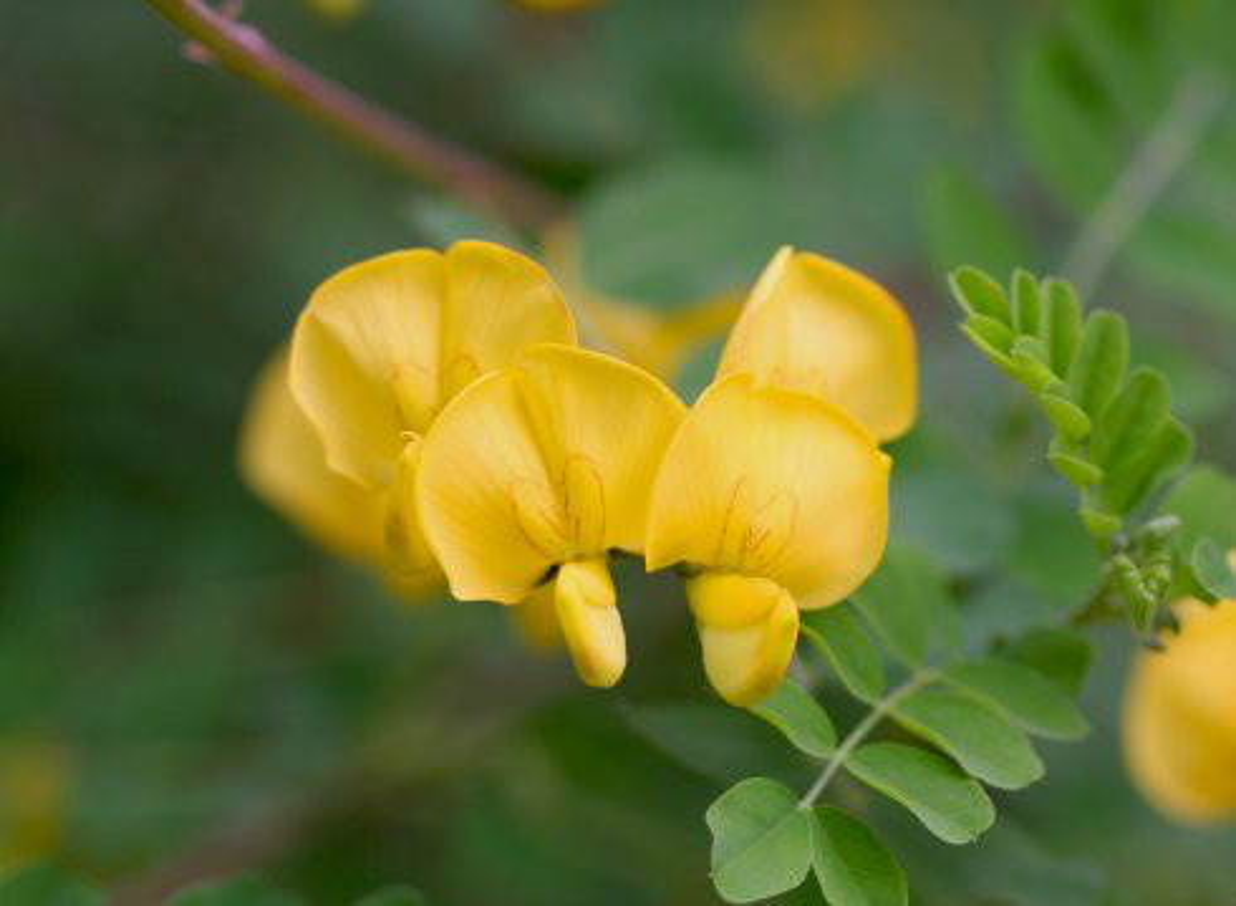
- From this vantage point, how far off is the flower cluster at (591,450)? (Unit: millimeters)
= 169
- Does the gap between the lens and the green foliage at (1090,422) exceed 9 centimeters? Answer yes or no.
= yes
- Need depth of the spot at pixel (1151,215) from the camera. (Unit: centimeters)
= 24.1
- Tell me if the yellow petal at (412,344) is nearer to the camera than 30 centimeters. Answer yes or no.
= yes
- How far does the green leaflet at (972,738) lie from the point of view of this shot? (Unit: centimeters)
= 17.5
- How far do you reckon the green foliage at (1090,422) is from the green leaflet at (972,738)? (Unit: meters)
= 0.023
